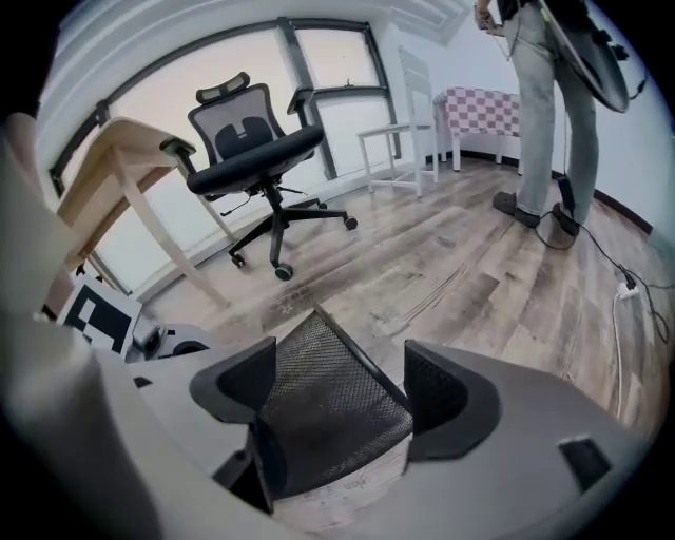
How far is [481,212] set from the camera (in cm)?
61.2

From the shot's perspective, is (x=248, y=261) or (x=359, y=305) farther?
(x=248, y=261)

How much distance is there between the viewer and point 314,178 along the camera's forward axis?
1401 millimetres

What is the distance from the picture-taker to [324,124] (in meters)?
1.154

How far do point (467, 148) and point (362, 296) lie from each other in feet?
8.837

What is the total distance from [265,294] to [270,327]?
160mm

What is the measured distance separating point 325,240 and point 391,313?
0.478m

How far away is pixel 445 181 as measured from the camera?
1002 mm

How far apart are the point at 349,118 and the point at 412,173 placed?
0.829 metres

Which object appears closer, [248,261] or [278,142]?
[278,142]

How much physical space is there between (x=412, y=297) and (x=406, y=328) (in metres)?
0.094

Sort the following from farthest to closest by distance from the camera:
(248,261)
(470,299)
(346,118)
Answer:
1. (346,118)
2. (248,261)
3. (470,299)

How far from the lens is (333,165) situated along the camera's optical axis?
1349mm

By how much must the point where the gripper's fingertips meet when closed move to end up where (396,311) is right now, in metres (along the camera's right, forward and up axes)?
(0.156, 0.286, -0.063)

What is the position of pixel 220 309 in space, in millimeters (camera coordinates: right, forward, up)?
(-495, 573, -179)

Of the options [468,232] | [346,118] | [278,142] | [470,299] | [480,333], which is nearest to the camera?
[480,333]

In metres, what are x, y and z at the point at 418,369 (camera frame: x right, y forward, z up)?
(0.038, 0.065, -0.050)

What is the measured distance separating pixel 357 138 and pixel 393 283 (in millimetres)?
1592

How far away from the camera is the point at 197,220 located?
1086mm

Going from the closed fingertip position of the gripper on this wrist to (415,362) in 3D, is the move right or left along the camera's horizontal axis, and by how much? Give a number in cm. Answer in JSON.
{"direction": "right", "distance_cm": 4.5}

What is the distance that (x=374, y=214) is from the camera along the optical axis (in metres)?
0.836

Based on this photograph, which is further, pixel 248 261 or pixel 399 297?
pixel 248 261

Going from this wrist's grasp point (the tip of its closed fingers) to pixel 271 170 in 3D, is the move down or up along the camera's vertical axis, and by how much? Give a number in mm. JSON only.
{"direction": "up", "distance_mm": 380}

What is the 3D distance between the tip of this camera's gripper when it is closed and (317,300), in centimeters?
39.3

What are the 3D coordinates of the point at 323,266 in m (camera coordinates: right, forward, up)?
(-0.059, 0.613, 0.003)

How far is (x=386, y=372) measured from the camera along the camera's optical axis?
290 mm

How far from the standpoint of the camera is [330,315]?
43.6 cm
